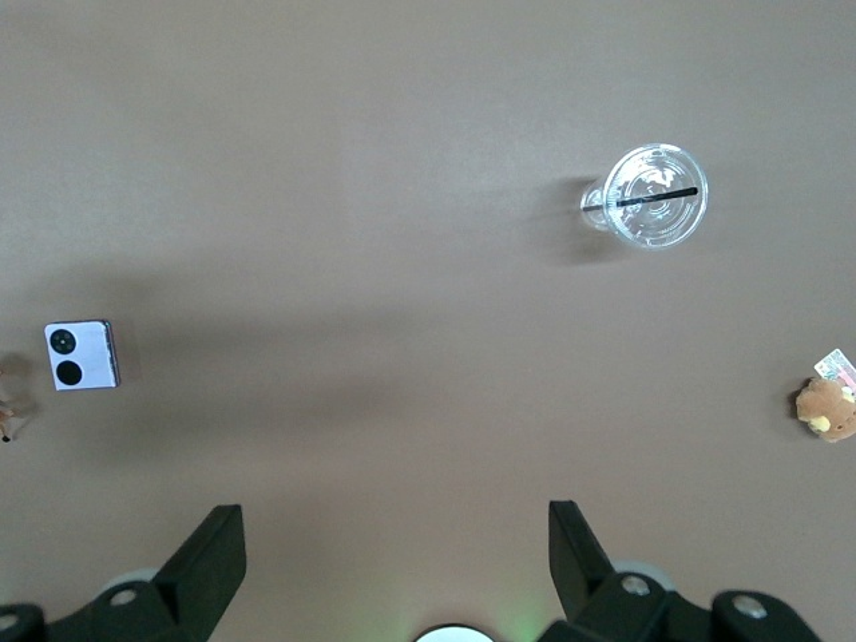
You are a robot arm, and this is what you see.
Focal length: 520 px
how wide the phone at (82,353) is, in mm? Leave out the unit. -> 80
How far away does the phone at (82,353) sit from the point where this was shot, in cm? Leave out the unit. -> 63.2
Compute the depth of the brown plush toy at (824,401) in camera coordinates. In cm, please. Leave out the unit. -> 62.6
